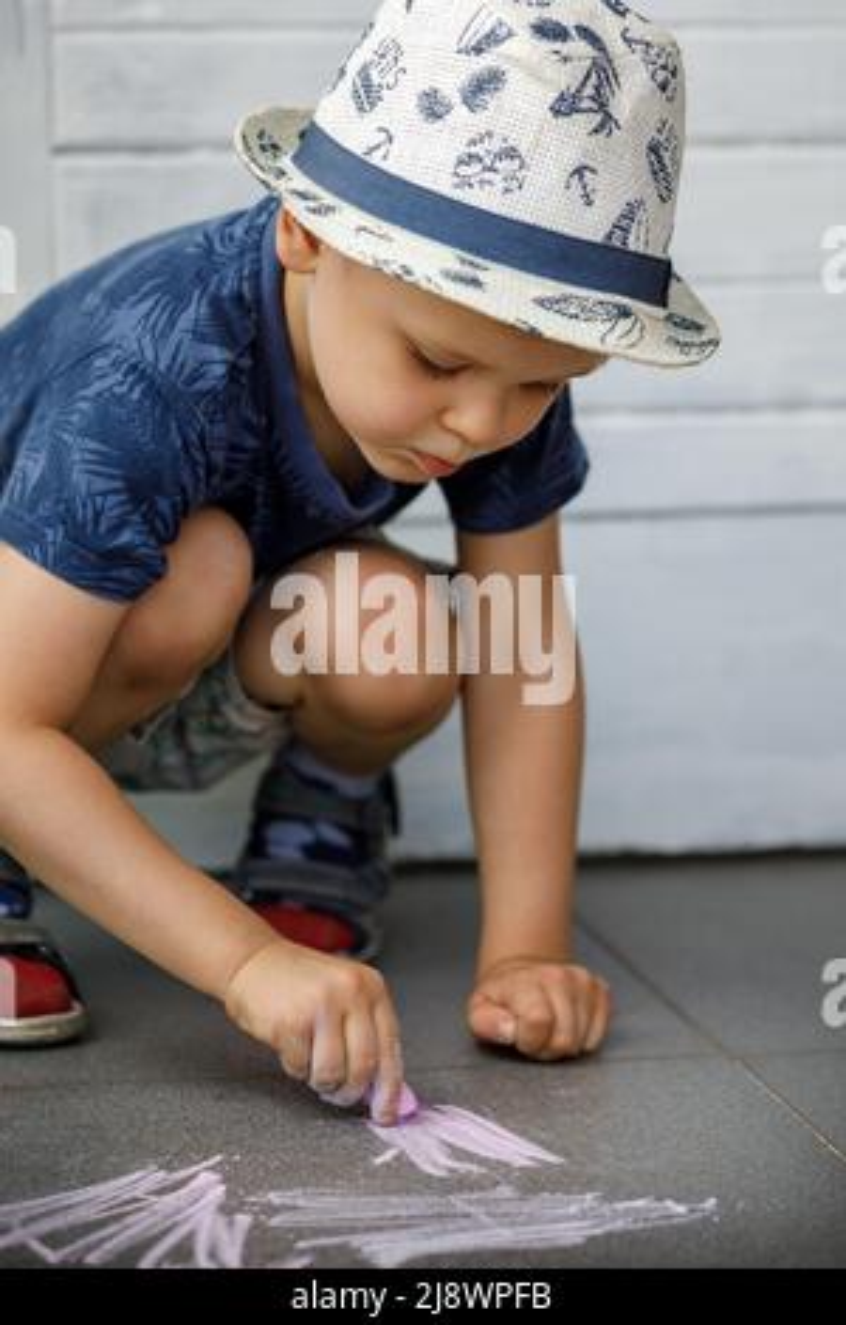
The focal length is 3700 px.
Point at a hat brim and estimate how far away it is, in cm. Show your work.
Pixel: (472, 272)
Opposite edges: (235, 148), (703, 362)
Apparent size = √((703 - 235)² + (362 - 148)²) = 515 px
Actual size ≈ 21.5 cm
Depth = focal length · actual size / apparent size = 3700 · 21.5 / 515 = 154.5 cm
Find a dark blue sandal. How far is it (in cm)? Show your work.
Pixel: (322, 875)
Opposite edges: (283, 756), (356, 959)
Apparent size = √((356 - 283)² + (959 - 756)²) = 216 px
Actual size ≈ 11.0 cm
Depth = focal length · actual size / apparent size = 3700 · 11.0 / 216 = 188.4 cm
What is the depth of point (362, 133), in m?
1.566
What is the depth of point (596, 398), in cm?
206.6
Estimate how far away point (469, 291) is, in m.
1.517
